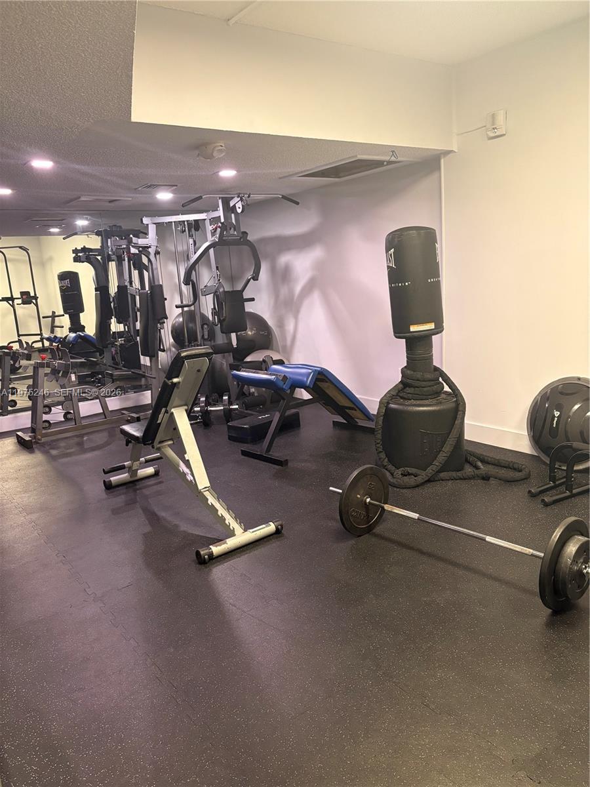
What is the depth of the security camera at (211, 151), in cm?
368.4
